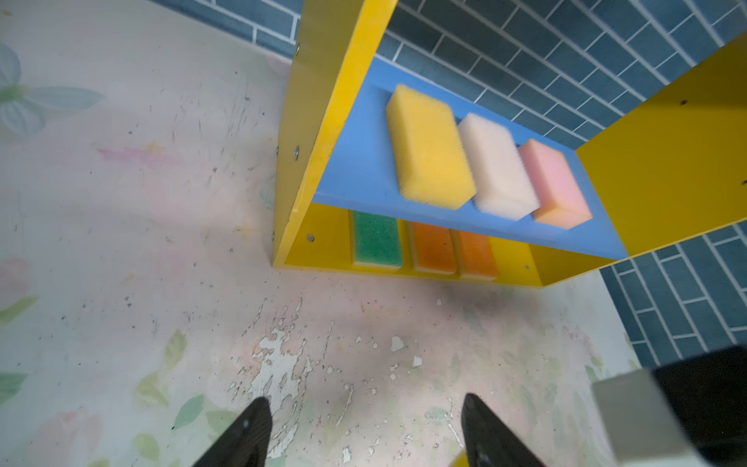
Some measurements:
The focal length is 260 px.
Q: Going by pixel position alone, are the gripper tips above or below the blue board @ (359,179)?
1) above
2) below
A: 2
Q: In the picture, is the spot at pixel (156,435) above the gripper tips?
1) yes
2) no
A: 2
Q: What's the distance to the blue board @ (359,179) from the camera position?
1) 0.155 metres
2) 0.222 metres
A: 2
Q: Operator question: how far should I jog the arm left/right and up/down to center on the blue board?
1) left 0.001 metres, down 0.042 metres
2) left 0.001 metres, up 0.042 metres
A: 2
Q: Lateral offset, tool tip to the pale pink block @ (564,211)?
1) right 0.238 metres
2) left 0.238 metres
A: 1
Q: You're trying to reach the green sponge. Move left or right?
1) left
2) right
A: 2
